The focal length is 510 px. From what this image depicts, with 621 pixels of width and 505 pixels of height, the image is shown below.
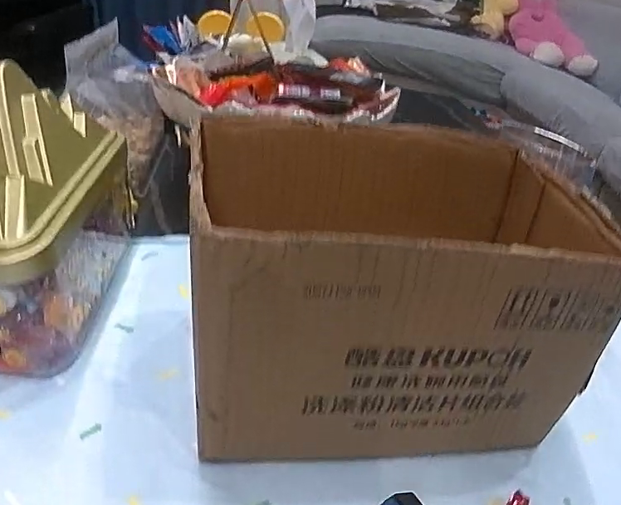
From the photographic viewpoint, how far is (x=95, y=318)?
1.159ft

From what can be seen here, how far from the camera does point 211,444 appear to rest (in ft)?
0.835

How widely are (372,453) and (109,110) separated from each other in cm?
42.8

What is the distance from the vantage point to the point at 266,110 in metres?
0.502

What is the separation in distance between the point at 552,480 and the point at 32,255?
13.91 inches

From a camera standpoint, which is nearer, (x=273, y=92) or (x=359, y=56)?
(x=273, y=92)

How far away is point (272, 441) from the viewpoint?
0.260 meters

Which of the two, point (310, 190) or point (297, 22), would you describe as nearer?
point (310, 190)

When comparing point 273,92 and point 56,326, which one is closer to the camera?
point 56,326

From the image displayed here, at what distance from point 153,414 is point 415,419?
0.517ft

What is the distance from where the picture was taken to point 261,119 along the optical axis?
0.313m

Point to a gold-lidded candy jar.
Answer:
(10, 230)

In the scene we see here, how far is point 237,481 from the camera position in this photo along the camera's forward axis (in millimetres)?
260

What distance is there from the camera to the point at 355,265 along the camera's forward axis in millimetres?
202

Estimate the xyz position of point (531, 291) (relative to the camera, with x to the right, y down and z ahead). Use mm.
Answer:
(104, 13, 223)

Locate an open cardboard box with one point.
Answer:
(398, 297)

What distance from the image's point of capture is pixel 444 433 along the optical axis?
279 millimetres

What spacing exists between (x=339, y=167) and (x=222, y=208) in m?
0.083

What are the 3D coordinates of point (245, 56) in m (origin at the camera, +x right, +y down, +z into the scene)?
(-0.075, -0.274, 0.670)
